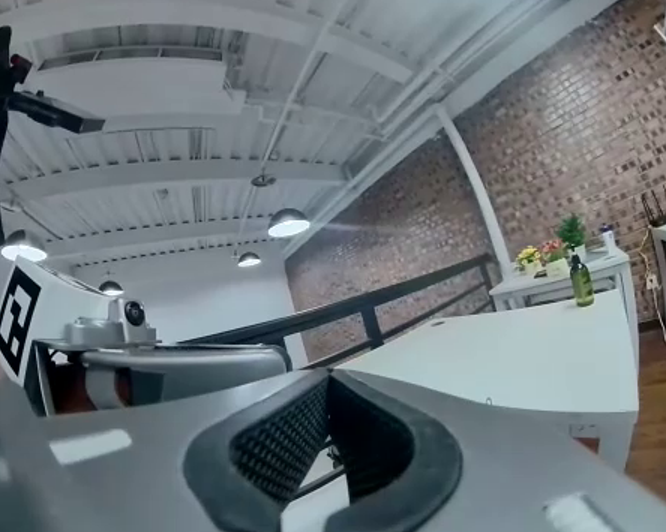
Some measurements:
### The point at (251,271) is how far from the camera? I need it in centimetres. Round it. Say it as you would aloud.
five hundred thirty-seven centimetres

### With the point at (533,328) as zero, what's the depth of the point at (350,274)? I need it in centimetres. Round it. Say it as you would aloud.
three hundred twenty-eight centimetres

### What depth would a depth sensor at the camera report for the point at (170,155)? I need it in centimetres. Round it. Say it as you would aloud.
two hundred two centimetres

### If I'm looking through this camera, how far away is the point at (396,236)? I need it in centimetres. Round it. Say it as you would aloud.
two hundred seventy-four centimetres

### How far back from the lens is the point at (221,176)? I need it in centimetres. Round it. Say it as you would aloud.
two hundred thirty-two centimetres

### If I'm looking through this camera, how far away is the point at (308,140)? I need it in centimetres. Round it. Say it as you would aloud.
two hundred fifty centimetres

